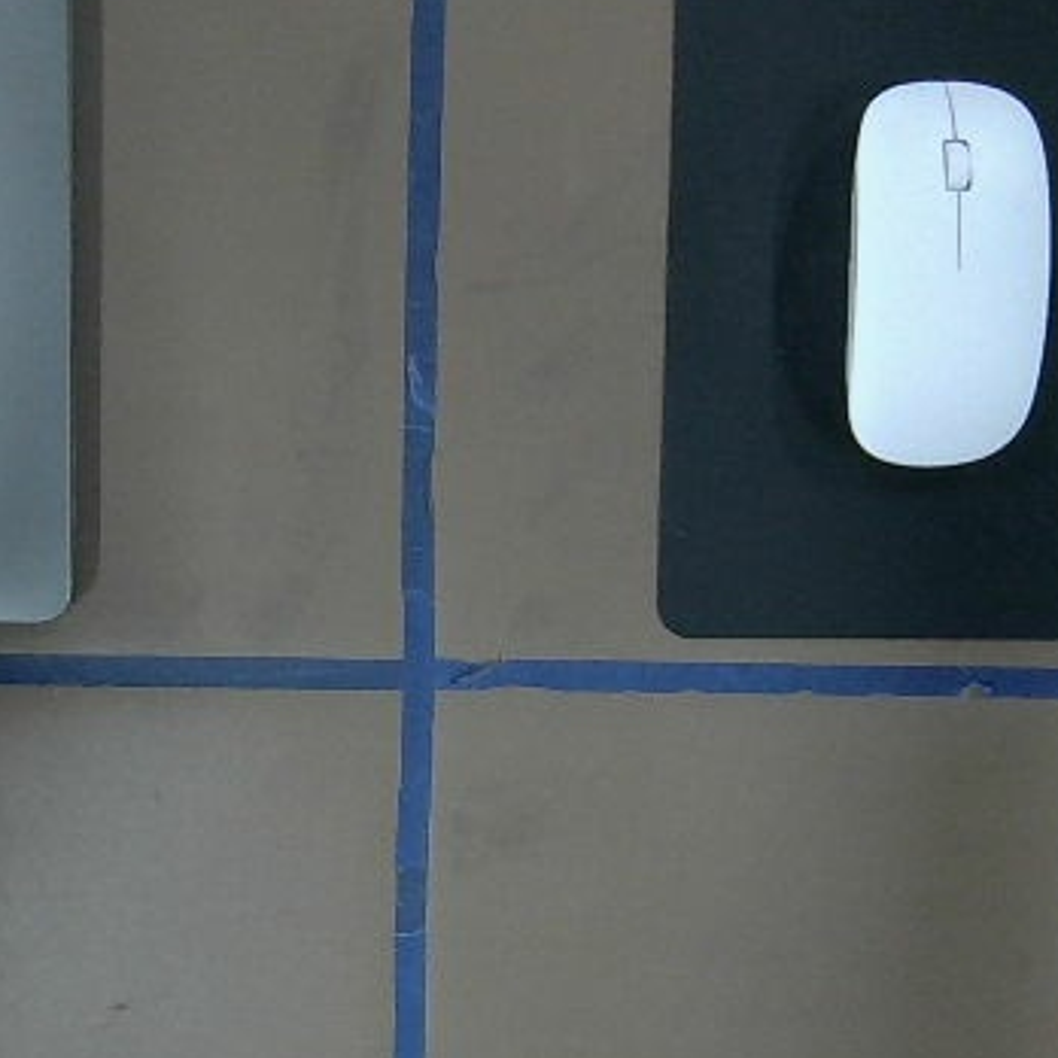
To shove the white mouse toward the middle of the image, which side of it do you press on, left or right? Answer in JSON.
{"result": "right"}

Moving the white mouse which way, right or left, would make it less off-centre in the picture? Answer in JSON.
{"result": "left"}

